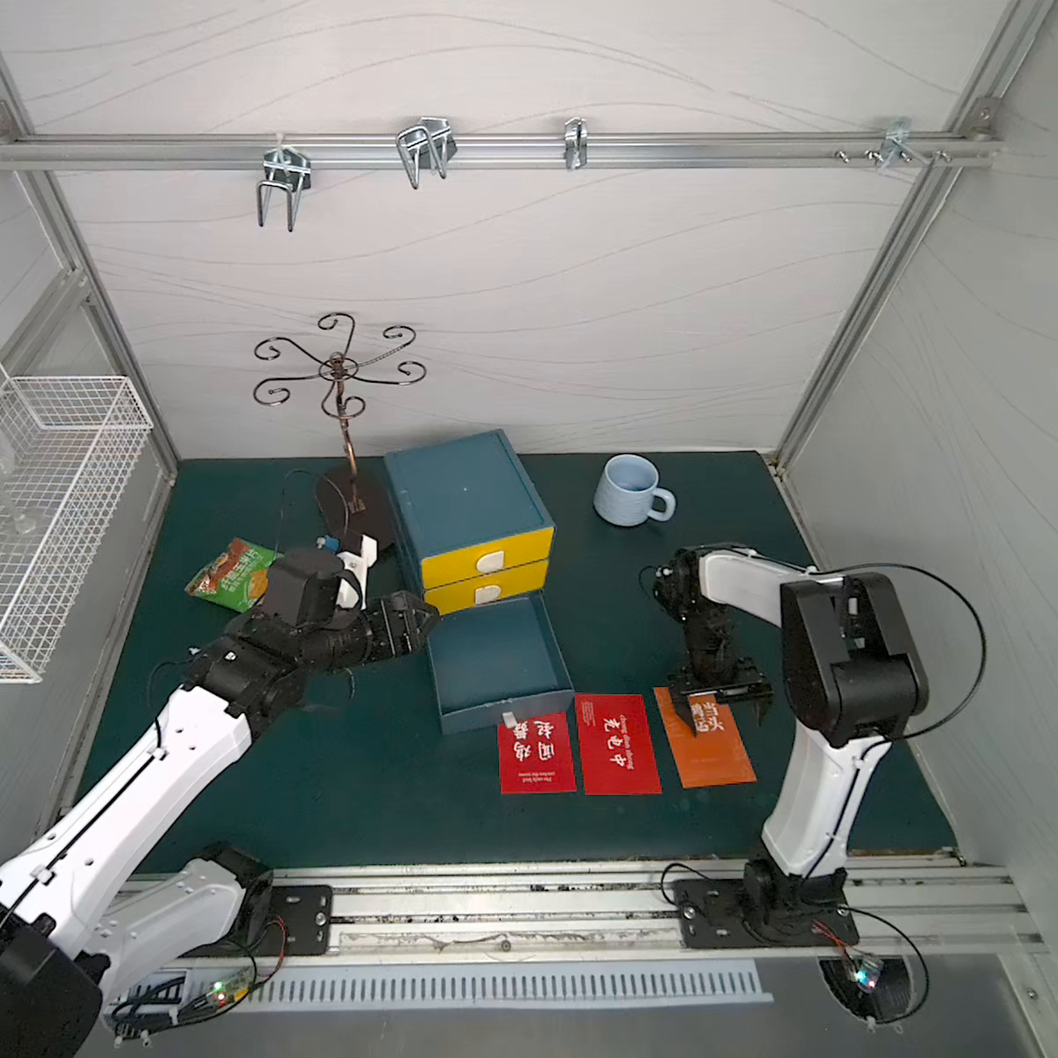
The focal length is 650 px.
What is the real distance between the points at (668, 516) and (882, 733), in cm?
58.5
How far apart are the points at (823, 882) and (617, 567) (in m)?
0.434
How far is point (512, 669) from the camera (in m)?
0.965
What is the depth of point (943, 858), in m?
0.821
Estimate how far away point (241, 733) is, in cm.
51.2
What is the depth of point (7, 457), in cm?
64.7
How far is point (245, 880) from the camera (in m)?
0.643
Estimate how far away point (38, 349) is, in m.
0.820
